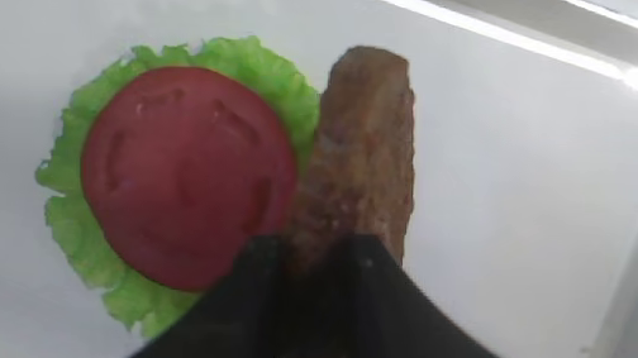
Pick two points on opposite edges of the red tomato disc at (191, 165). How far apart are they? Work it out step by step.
Real size ≈ 8.1 cm
Opposite edges: (105, 236), (267, 105)
Size in the image = √((267 - 105)² + (236 - 105)²) = 208 px
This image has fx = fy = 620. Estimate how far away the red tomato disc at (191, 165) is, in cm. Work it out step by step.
Depth = focal length · real size / size in the image = 620 · 8.1 / 208 = 24.1 cm
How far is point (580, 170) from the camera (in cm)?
24.7
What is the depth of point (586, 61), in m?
0.244
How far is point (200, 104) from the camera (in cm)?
23.2
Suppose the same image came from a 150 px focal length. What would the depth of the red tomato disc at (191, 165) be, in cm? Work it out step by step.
Depth = focal length · real size / size in the image = 150 · 8.1 / 208 = 5.8 cm
